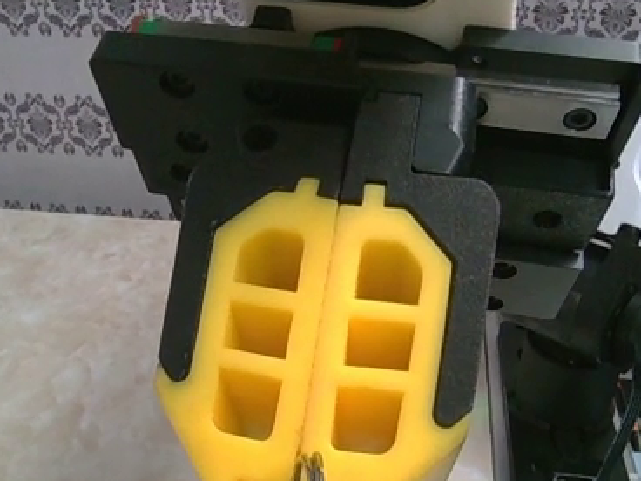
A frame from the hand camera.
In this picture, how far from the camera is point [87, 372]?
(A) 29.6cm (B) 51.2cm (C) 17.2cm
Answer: B
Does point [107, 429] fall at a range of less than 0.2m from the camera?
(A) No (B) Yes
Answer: A
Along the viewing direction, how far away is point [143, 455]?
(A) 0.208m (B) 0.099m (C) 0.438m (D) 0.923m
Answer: C
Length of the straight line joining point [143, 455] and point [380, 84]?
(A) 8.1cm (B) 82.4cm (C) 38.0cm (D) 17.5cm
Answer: C
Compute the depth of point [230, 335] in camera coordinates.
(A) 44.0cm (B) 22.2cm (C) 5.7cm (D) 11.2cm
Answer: D
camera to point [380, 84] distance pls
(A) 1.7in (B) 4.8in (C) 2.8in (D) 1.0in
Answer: B
